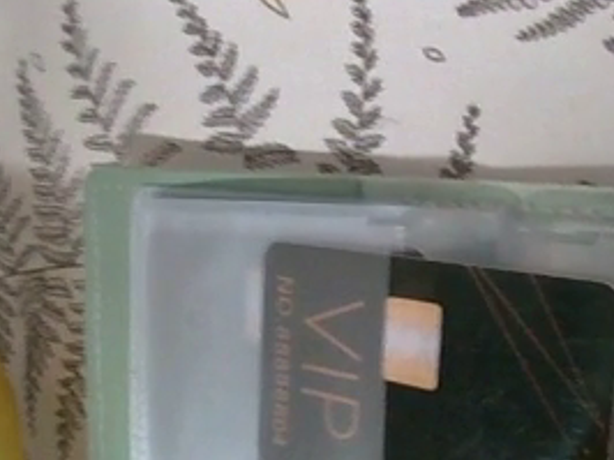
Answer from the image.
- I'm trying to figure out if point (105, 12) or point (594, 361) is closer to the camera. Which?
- Point (594, 361).
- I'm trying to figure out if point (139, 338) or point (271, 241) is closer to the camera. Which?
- Point (271, 241).
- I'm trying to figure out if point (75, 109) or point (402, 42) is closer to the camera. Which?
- Point (402, 42).
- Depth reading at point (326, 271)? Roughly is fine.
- Looks like 136 millimetres.
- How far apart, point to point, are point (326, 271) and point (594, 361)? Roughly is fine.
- It comes to 45 millimetres.
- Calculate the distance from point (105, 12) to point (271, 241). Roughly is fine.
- ~61 millimetres
